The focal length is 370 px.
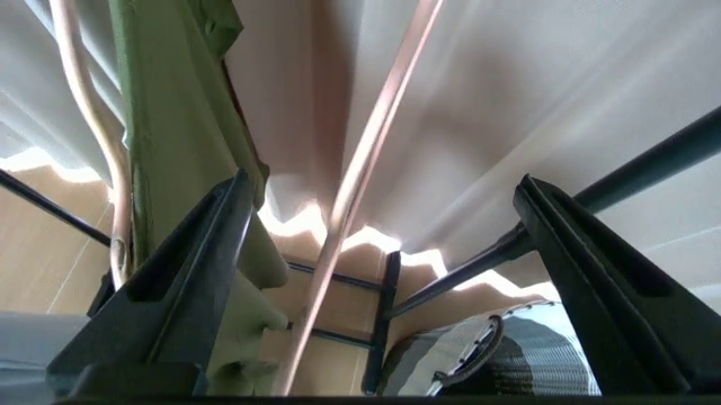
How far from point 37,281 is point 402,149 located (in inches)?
38.18

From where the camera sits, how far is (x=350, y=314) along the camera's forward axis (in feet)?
3.305

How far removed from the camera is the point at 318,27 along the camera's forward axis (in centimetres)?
49.6

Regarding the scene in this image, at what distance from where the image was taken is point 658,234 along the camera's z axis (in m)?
0.628

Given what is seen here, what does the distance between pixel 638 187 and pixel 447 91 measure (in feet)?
1.170

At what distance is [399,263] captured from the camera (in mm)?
1089

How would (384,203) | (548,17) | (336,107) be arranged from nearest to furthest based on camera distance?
(548,17) < (336,107) < (384,203)

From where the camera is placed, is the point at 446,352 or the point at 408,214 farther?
the point at 408,214

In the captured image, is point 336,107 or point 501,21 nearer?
point 501,21

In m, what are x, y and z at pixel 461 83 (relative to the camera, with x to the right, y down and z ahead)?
(0.146, -0.170, 0.520)

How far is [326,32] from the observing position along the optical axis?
0.497 meters

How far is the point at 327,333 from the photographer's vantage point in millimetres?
970

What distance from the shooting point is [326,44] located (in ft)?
1.691

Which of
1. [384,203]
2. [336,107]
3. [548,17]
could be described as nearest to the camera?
[548,17]

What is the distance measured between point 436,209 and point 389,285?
0.308m

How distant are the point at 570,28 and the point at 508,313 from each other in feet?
1.442

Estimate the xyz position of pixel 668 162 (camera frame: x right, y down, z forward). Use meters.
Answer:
(0.171, -0.022, 0.199)

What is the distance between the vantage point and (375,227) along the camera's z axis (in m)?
1.091

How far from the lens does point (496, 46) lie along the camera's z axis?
1.477ft

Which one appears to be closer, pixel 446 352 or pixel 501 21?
pixel 501 21

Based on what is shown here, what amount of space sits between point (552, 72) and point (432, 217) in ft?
1.632

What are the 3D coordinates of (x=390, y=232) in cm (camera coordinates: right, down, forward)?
(9.3, 8.7, 108.1)

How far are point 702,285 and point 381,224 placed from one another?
70.7 centimetres
